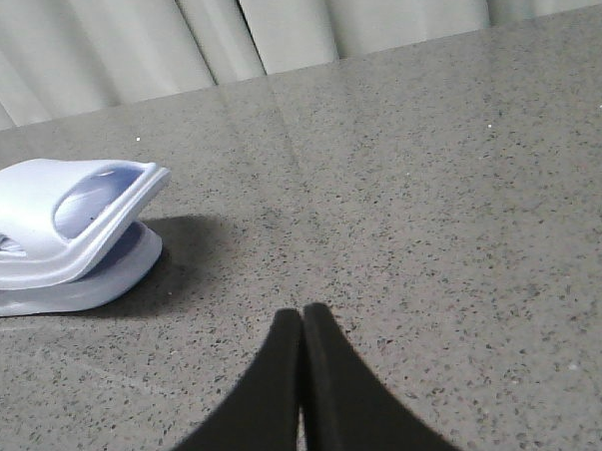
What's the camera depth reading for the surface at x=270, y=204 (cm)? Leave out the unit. 37.6
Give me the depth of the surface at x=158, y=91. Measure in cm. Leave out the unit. 69.3
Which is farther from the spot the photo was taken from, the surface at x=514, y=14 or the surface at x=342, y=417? surface at x=514, y=14
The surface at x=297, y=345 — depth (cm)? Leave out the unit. 9.3
